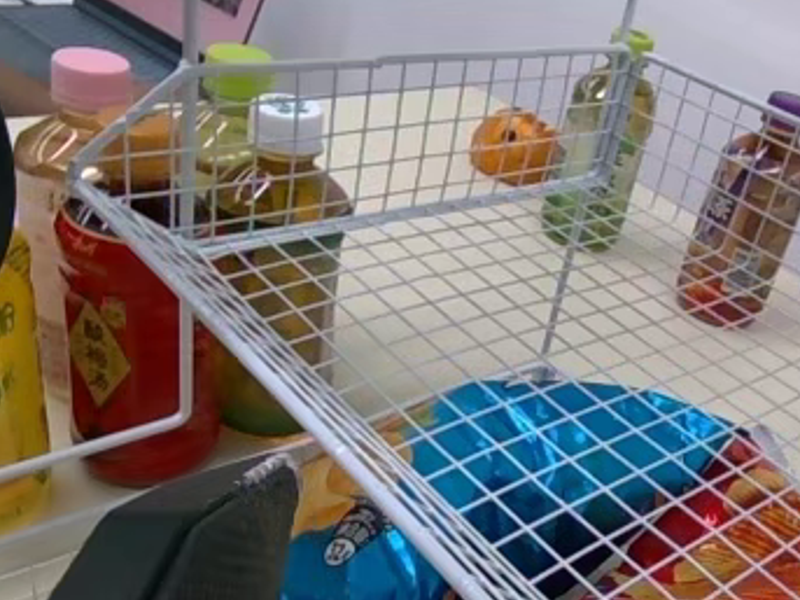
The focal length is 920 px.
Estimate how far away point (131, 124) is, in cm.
24.6
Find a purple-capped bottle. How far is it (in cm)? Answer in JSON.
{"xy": [761, 183], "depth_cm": 57.4}
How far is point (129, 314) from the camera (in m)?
0.341
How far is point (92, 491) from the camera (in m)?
0.385
